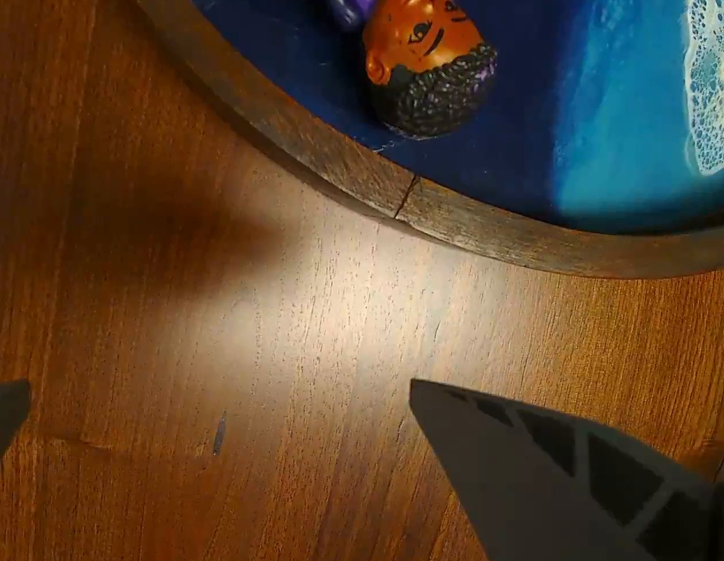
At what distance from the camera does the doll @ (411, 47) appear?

16.5 centimetres

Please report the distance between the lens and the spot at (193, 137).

20.5 centimetres

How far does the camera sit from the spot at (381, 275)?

23.3 centimetres

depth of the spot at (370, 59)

17.2 centimetres

